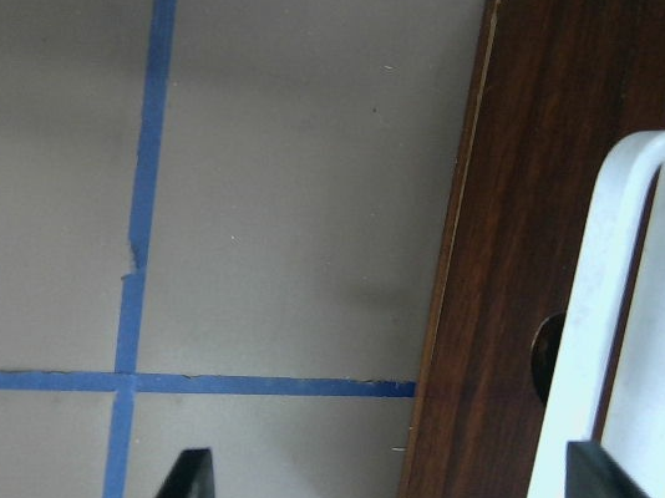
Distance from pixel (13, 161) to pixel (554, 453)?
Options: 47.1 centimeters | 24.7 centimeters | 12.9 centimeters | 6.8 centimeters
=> 24.7 centimeters
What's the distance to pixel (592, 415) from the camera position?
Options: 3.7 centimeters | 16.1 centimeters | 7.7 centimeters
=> 16.1 centimeters
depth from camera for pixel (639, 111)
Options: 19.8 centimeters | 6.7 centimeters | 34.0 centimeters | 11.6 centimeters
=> 19.8 centimeters
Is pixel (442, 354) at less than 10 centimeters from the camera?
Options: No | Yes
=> No
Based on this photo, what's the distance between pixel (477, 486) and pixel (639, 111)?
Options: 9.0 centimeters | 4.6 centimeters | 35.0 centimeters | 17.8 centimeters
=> 17.8 centimeters
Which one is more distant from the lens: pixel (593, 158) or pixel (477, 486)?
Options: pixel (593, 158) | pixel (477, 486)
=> pixel (477, 486)
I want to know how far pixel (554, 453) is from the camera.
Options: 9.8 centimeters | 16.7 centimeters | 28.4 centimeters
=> 16.7 centimeters
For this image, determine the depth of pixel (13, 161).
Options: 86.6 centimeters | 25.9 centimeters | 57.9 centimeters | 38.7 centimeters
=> 25.9 centimeters
